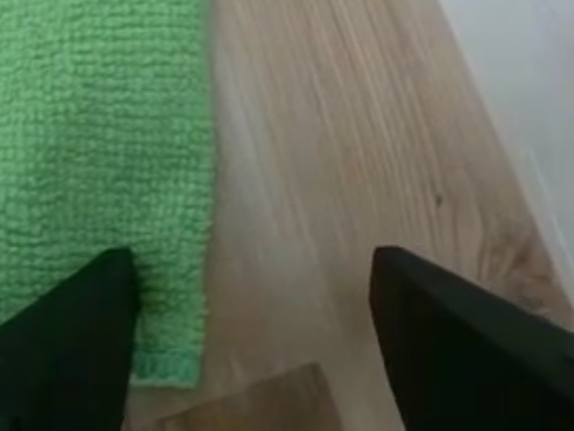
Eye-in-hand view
- distance from camera to pixel (136, 248): 10.7cm
- which nearer pixel (309, 68) vs pixel (64, 413): pixel (64, 413)
- sensor-to-pixel (226, 326) distance: 11.0cm
